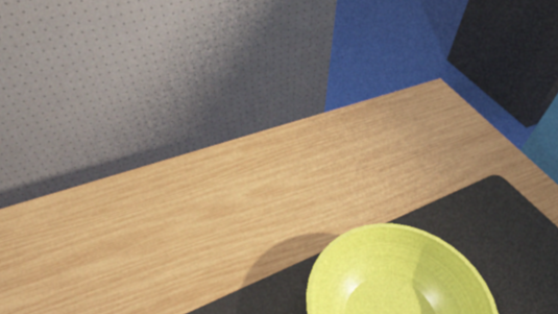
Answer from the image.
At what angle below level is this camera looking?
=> Approximately 48°.
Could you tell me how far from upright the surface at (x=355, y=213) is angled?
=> Approximately 90°.
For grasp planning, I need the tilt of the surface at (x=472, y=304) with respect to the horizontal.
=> Approximately 57°.
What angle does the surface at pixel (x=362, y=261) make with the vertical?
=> Approximately 48°.
